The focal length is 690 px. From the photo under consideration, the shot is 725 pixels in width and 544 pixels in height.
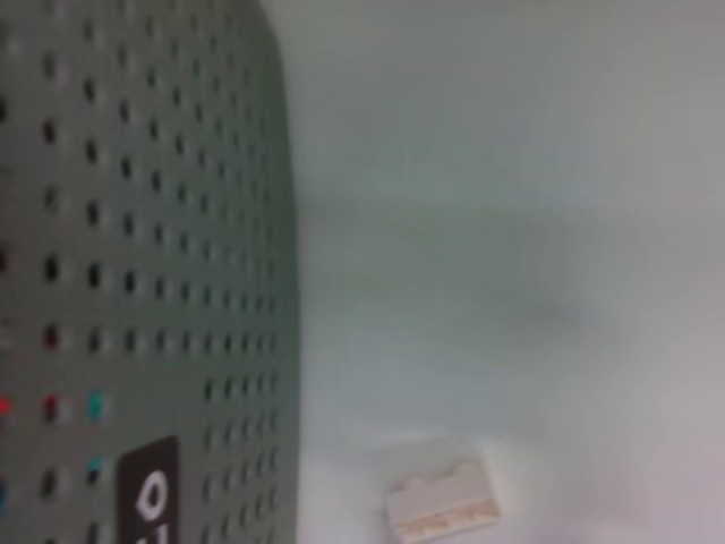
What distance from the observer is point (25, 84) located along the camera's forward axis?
96mm

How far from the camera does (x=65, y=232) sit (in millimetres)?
103

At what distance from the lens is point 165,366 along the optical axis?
0.130 m

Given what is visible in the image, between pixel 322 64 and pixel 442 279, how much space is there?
82 mm

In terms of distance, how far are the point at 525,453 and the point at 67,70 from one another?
163 mm

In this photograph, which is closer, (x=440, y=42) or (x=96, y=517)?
(x=96, y=517)

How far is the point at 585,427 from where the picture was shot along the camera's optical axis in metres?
0.206

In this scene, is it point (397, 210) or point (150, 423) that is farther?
point (397, 210)

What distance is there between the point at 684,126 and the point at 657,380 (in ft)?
0.247

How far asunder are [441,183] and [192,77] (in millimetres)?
94

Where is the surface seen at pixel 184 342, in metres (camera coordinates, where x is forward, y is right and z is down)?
(0.139, -0.034, 0.013)

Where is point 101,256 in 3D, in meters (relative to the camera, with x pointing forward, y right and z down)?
(0.112, -0.041, -0.003)

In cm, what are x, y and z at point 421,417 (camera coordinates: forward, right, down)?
(21.5, 2.1, 4.4)

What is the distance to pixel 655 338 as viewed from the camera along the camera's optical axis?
0.203m

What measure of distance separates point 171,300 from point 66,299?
3.2cm

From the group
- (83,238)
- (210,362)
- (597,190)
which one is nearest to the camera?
(83,238)

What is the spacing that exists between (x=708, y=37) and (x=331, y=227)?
0.126 m

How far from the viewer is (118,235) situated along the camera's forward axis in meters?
0.117

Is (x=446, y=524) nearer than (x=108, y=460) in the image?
No

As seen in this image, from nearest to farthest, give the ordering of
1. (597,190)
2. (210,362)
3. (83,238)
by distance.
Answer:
(83,238) < (210,362) < (597,190)

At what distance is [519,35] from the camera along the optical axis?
218mm

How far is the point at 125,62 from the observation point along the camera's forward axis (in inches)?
4.86

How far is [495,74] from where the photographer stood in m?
0.218
